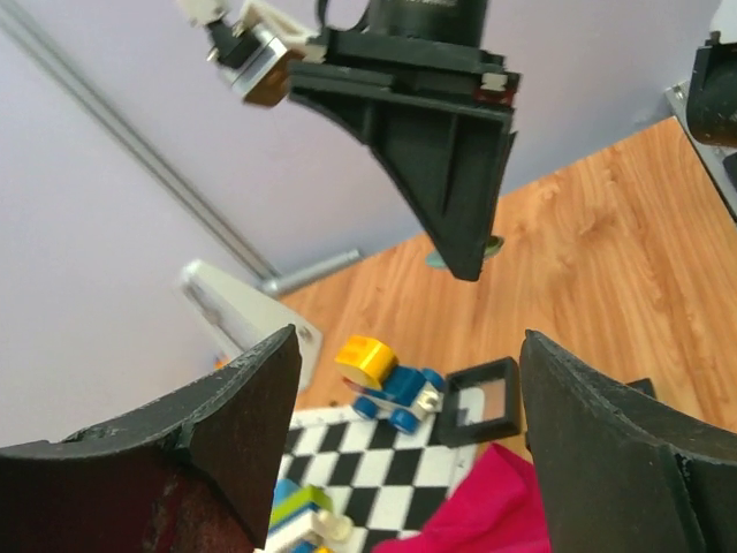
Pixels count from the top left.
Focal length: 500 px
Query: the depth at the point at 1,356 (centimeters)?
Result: ~61.7 centimeters
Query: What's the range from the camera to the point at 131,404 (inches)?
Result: ~27.8 inches
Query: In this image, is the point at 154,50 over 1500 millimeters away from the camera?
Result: no
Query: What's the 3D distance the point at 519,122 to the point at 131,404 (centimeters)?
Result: ~66.5 centimeters
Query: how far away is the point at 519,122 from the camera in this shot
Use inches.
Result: ~27.1 inches
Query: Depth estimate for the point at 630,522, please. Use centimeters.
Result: ~7.2 centimeters
